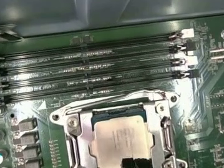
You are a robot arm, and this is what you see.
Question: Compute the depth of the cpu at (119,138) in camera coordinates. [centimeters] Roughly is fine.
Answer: About 19 centimeters.

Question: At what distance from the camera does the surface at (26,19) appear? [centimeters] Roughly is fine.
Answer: About 15 centimeters.

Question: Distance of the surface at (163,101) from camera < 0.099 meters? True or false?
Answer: False.

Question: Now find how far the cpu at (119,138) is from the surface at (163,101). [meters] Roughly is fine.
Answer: About 0.05 meters.

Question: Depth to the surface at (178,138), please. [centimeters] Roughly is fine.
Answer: About 20 centimeters.

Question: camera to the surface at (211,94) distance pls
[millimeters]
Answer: About 203 millimeters.

